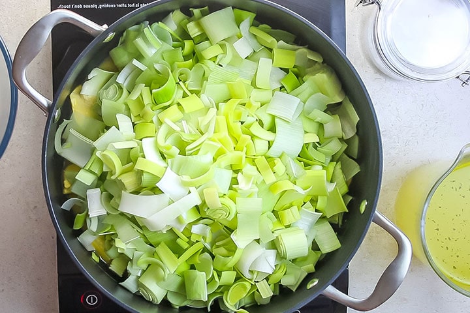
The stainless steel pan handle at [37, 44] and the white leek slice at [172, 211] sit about 19.0cm from each other.
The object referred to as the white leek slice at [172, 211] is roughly 5.4cm long.
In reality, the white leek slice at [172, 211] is 1.3cm wide.
